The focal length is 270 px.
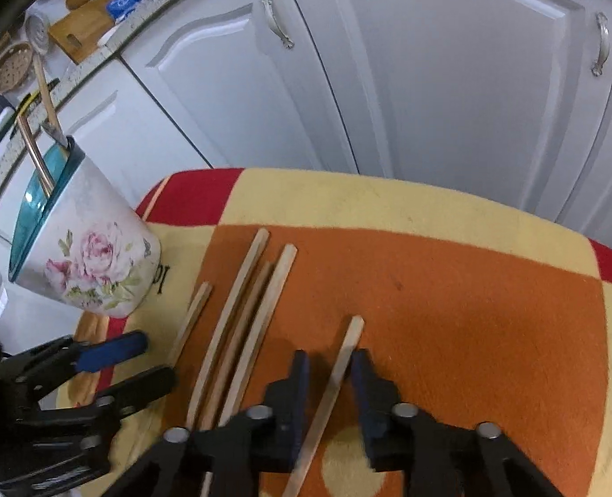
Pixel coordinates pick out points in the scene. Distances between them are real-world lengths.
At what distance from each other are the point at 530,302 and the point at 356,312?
0.09 metres

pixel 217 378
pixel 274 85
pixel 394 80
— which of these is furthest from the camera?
pixel 274 85

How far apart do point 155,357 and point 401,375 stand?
166 millimetres

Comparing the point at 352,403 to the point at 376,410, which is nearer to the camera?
the point at 376,410

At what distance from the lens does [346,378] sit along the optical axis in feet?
0.38

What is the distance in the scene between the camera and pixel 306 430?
10.8 centimetres

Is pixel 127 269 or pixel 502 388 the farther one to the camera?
pixel 127 269

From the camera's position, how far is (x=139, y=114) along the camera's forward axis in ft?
1.75

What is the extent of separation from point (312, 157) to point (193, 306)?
500 mm

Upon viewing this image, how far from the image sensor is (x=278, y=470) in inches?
2.21

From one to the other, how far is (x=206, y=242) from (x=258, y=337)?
97 mm

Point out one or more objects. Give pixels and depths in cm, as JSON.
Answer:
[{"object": "cabinet doors", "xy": [434, 85], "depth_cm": 32.4}, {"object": "cloth-covered table", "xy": [412, 205], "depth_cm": 15.2}, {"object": "utensil holder", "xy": [96, 263], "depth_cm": 15.5}]

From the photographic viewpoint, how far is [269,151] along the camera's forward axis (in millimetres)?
632

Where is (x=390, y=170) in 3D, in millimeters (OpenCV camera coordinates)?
(170, -165, 535)

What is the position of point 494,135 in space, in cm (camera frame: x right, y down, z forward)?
(29.3, -19.7, 33.9)

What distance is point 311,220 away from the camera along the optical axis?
0.17 meters

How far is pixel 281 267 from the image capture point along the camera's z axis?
15.6 cm

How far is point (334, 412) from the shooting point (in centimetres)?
10.9
